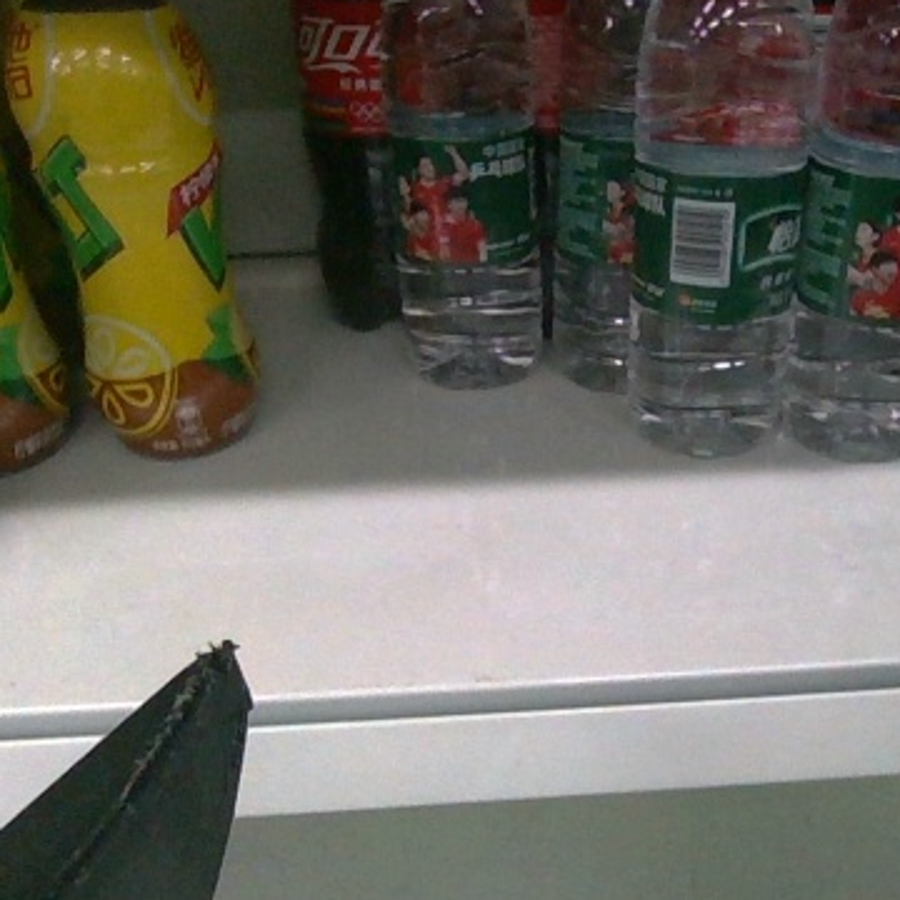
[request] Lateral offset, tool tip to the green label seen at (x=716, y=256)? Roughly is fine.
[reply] Right 5 cm
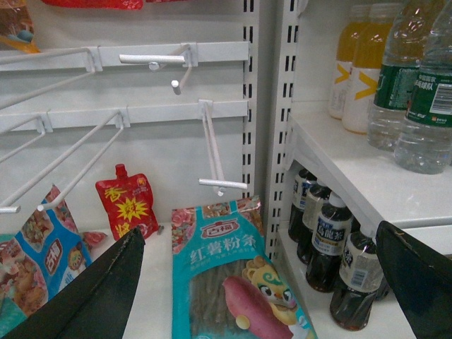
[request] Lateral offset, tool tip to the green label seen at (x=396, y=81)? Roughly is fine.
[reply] Right 21 cm
